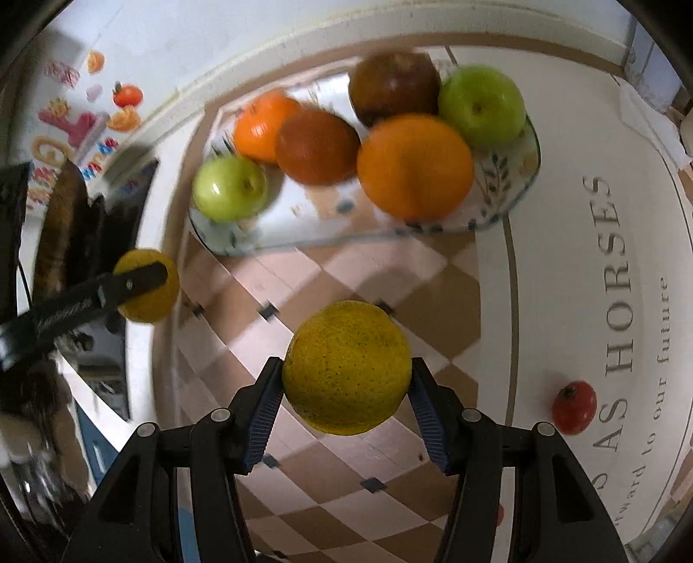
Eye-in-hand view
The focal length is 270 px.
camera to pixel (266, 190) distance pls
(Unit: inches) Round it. Measured from the camera, pixel (266, 190) is 7 inches away.
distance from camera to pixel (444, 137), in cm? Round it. The distance from the camera to pixel (444, 137) is 11 centimeters.
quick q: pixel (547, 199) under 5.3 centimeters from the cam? no
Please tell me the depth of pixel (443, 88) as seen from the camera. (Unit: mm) The distance between the lens and pixel (443, 88) is 110 millimeters.
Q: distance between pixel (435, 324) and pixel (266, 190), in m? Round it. Measured point to point, pixel (435, 324) and pixel (266, 190) are 0.15 meters apart.
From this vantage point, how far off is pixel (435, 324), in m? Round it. Relative to the camera, pixel (435, 324) sits at a depth of 0.15 meters.
